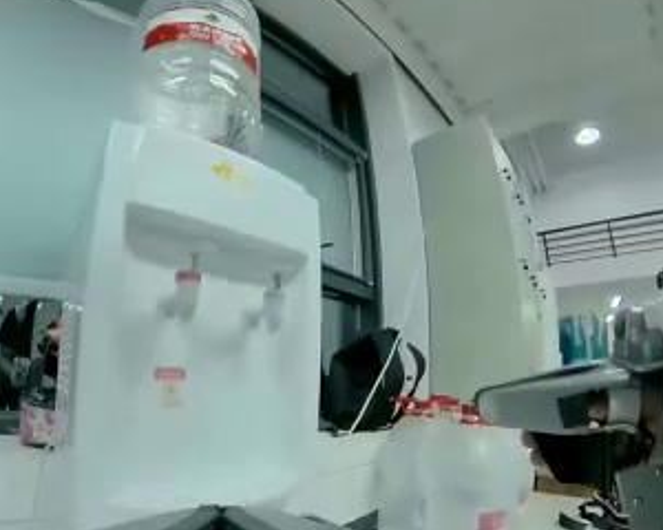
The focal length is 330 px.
<question>what is distance of the spot at (301, 177) to the camera
Roughly is fine.</question>
<answer>1.7 meters</answer>
<question>Is the spot at (392, 109) or is the spot at (208, 292) the farther one from the camera?</question>
<answer>the spot at (392, 109)</answer>
<question>How far does the spot at (127, 323) sit from the spot at (337, 314)? Roughly is fine.</question>
<answer>1.6 meters</answer>
<question>Which one is more distant from the lens: the spot at (127, 323) or the spot at (367, 228)?</question>
<answer>the spot at (367, 228)</answer>
